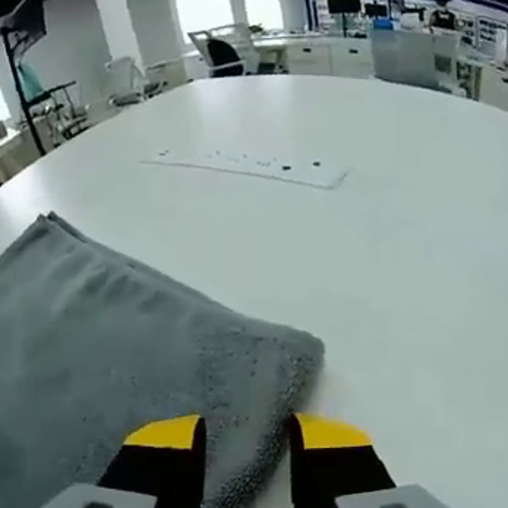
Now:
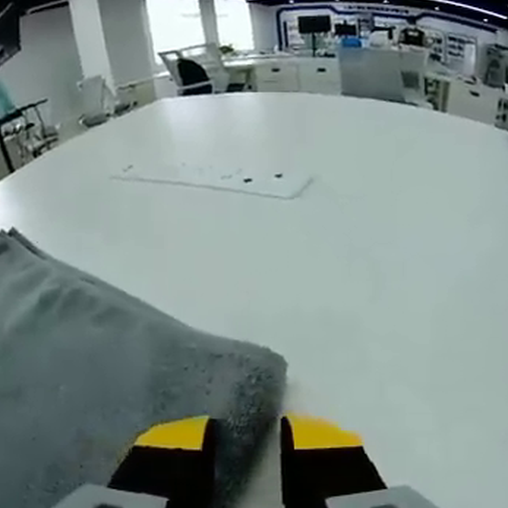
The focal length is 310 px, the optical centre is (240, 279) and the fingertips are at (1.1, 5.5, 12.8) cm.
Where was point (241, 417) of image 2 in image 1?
[282, 396]
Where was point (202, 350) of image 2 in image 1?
[247, 334]
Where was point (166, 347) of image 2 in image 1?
[212, 332]
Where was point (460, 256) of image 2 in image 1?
[487, 253]
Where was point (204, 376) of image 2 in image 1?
[248, 359]
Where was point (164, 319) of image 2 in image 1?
[210, 305]
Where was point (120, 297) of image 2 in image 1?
[166, 283]
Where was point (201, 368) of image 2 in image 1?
[245, 350]
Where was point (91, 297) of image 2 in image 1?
[137, 283]
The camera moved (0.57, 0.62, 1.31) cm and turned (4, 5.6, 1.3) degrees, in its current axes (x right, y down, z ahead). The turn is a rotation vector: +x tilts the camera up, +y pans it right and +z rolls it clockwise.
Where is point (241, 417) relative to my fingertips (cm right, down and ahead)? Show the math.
In image 1: (282, 396)
Lens distortion: too large to triangulate
Estimated depth: about 11.7 cm
Right of the camera: about 0.1 cm
Down from the camera: about 5.6 cm
Offset = (right, down, depth) - fingertips = (0.1, 5.6, 11.7) - (1.1, 5.5, 12.8) = (-1.0, 0.1, -1.1) cm
If I closed now, would that point be between the fingertips? yes
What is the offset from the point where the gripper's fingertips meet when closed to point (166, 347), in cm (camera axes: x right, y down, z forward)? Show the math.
In image 1: (212, 332)
Lens distortion: too large to triangulate
Estimated depth: about 15.4 cm
Right of the camera: about -3.8 cm
Down from the camera: about 3.5 cm
Offset = (right, down, depth) - fingertips = (-3.8, 3.5, 15.4) - (1.1, 5.5, 12.8) = (-4.9, -2.0, 2.6) cm
If I closed now, would that point be between the fingertips? no
